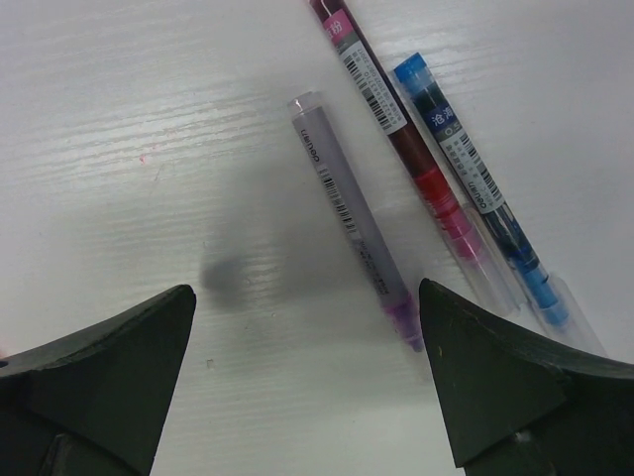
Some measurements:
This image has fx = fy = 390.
Operator: Find which of point x=347, y=122 and point x=5, y=377 lies farther from the camera. Reply in plain English.
Robot: Of point x=347, y=122 and point x=5, y=377, the more distant from the viewpoint is point x=347, y=122.
Operator: Please determine how far apart point x=142, y=22 and point x=5, y=377 are. Reply in plain English.
Robot: The 3D distance between point x=142, y=22 and point x=5, y=377 comes to 11.1 cm.
Operator: how far point x=80, y=33 from point x=539, y=152
Reply in plain English.
Robot: The distance of point x=80, y=33 from point x=539, y=152 is about 15.8 cm.
